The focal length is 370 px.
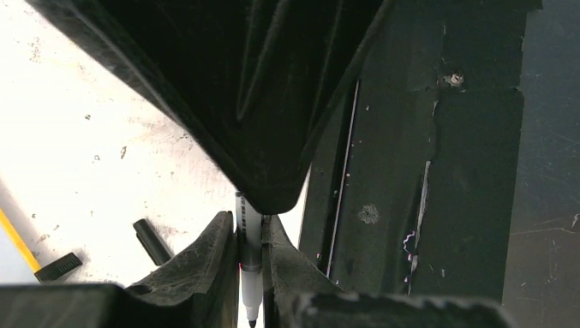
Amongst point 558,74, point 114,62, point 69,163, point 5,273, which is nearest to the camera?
point 114,62

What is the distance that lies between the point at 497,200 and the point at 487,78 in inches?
3.96

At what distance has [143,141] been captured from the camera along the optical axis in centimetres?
30.4

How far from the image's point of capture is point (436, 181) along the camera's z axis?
306 millimetres

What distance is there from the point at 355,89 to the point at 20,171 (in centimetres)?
29.2

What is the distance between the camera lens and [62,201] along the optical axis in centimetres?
29.4

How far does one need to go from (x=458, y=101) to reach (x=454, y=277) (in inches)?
5.56

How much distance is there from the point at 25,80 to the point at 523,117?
0.422 metres

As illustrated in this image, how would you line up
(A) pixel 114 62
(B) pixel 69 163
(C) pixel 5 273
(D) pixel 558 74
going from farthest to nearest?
1. (D) pixel 558 74
2. (B) pixel 69 163
3. (C) pixel 5 273
4. (A) pixel 114 62

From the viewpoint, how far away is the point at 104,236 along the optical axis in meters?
0.292

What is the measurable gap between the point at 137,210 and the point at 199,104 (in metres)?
0.247

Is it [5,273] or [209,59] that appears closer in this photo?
[209,59]

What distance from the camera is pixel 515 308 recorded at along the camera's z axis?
294 millimetres

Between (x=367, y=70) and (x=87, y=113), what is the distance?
9.43 inches

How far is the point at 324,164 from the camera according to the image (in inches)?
12.15

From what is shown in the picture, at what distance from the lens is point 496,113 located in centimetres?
31.5

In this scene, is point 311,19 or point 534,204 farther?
point 534,204

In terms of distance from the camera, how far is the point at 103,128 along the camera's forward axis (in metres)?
0.304

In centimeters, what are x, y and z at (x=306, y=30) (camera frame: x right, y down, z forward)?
(0.3, -2.8, 8.0)

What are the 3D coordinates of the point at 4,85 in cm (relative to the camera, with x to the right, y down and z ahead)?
(-25.0, -6.9, 30.6)

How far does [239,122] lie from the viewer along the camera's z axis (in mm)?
86

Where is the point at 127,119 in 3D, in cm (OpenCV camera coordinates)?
(-13.8, -3.8, 30.6)

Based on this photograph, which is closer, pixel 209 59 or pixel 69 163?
pixel 209 59
